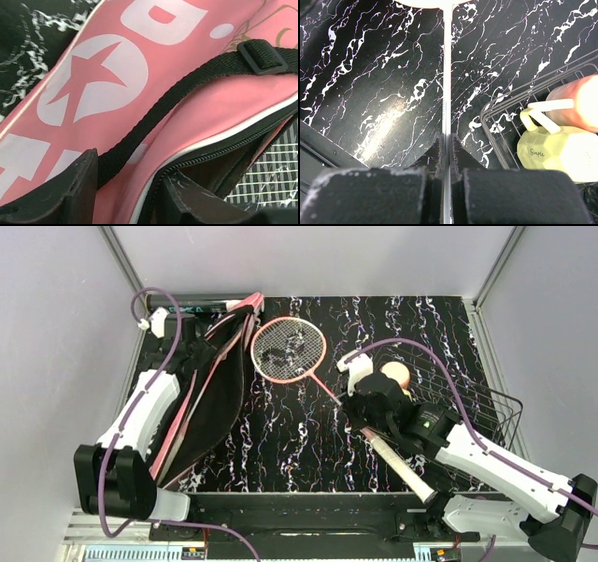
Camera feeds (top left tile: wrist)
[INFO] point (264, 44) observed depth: 6 in.
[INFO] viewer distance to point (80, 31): 12 in.
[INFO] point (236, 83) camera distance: 6 in.
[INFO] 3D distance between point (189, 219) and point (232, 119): 3 in.
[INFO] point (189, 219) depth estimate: 3 in.
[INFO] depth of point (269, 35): 7 in.
